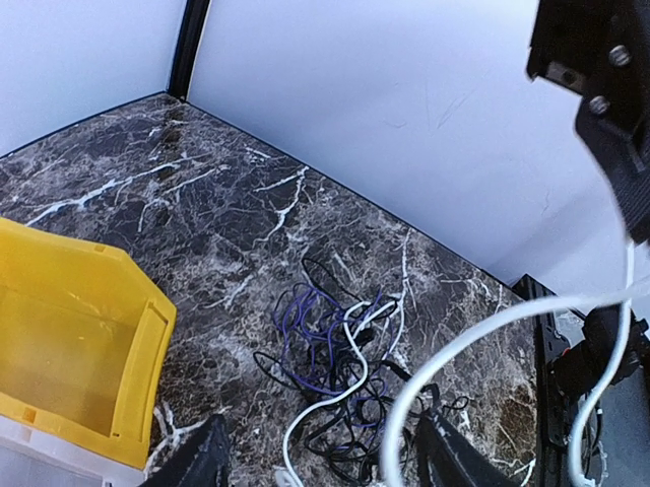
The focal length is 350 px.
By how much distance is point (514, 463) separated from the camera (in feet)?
0.866

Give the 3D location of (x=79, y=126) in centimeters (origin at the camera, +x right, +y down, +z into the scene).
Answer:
(-32.7, -16.4, 38.6)

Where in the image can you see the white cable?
[488, 330]

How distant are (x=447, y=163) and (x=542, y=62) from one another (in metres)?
0.403

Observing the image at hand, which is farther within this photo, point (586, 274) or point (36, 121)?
point (586, 274)

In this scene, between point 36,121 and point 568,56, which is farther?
point 36,121

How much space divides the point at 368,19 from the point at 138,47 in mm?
361

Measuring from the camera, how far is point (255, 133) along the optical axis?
23.32 inches

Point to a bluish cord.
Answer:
[305, 340]

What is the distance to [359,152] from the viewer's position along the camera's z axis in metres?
0.542

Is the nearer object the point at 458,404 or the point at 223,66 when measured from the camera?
the point at 458,404

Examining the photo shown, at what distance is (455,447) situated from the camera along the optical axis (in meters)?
0.066

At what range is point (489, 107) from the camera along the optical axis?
425 mm

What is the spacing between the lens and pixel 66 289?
20.8 cm

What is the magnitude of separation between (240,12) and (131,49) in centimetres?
18.7

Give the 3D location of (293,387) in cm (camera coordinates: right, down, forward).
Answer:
(-1.9, 11.3, 26.1)

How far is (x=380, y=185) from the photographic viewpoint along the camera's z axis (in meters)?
0.557

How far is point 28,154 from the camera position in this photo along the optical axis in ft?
1.038

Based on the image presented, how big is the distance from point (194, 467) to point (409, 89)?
50.6 centimetres
